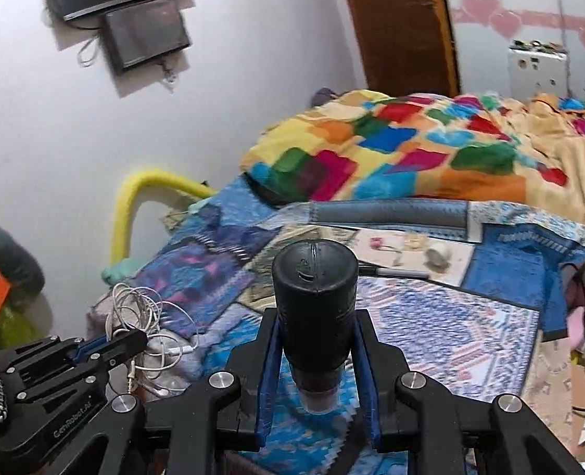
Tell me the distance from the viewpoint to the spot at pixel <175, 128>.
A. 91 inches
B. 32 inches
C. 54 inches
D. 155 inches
C
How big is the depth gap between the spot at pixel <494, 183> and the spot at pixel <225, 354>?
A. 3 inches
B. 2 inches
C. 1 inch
A
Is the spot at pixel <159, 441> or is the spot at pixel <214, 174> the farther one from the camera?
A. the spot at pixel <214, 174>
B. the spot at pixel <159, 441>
A
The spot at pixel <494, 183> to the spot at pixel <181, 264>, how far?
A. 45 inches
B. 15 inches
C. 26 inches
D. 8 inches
C
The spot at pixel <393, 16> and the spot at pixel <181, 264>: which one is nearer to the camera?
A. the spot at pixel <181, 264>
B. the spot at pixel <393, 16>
A
